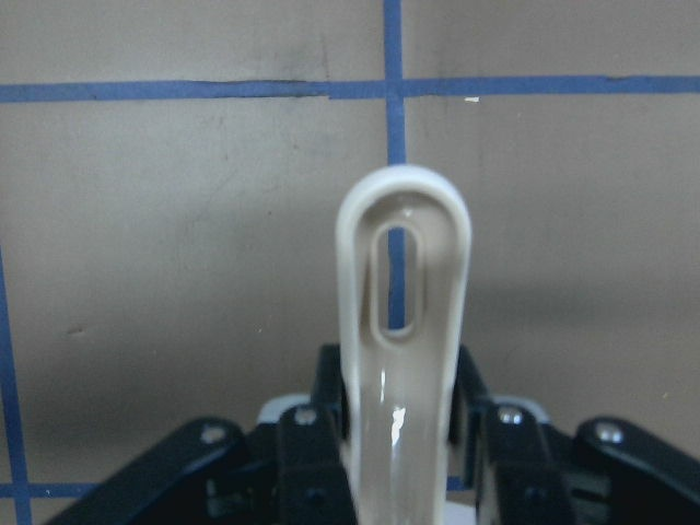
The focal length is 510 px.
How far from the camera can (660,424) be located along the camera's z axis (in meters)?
0.329

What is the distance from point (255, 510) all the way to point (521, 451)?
56 millimetres

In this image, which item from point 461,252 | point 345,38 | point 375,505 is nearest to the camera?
point 461,252

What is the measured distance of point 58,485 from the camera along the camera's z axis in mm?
334

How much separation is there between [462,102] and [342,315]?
0.219m

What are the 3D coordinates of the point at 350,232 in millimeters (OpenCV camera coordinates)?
(-1, -7, 129)

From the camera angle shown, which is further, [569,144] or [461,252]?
[569,144]

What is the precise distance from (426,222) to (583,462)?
0.069 m

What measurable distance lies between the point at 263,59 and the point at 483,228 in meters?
0.173

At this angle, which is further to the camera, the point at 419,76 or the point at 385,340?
the point at 419,76

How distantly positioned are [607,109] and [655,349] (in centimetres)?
15.5

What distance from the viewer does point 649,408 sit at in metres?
0.327

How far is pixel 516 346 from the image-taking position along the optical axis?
325 millimetres

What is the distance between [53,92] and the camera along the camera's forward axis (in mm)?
314

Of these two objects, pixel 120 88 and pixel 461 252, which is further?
pixel 120 88

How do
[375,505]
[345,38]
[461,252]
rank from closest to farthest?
[461,252] → [375,505] → [345,38]

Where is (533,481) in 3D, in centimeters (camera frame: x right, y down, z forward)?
(3.0, 3.7, 8.5)

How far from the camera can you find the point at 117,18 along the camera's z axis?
1.031 ft

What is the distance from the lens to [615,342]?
1.065 ft

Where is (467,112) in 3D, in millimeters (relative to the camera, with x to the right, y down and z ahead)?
(69, -92, 311)

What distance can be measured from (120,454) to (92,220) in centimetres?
15.4

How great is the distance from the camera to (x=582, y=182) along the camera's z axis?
1.034 ft

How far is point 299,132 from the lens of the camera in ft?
1.036
